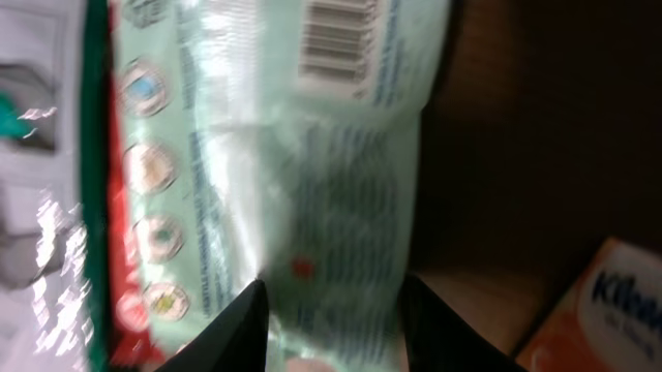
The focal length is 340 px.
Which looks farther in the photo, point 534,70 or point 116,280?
point 116,280

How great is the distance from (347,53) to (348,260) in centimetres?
5.7

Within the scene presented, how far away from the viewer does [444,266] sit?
0.339 feet

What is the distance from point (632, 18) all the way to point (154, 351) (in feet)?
0.567

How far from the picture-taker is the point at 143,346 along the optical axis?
116 millimetres

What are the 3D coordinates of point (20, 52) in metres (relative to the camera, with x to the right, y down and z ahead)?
(-0.084, -0.036, 0.091)

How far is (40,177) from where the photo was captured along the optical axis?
0.099 metres

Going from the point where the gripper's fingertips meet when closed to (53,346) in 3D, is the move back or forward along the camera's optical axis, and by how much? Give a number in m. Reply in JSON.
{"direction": "forward", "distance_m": 0.018}

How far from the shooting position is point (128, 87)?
0.096m

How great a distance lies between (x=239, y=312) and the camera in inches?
2.93

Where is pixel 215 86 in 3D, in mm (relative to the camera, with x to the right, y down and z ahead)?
(-32, -28, 94)

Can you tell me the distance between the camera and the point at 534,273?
0.099 m

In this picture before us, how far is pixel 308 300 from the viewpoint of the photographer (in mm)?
100

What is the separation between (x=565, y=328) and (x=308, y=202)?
3.05 inches

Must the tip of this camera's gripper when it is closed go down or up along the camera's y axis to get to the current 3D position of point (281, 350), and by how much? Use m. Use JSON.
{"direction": "down", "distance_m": 0.018}

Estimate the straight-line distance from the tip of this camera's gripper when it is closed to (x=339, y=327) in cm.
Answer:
1.2

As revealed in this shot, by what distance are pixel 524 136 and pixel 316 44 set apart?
0.062 metres

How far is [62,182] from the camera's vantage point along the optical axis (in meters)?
0.098

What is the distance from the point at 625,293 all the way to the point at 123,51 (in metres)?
0.144

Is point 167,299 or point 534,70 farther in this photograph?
point 167,299

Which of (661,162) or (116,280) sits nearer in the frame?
(661,162)

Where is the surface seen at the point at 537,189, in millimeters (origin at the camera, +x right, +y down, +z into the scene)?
(59, 1, 94)

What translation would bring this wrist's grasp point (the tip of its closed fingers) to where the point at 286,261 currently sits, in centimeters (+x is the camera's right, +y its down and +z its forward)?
(-1.2, -1.2, 0.3)

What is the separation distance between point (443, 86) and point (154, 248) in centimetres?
10.0

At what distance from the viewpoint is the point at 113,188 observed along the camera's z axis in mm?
103
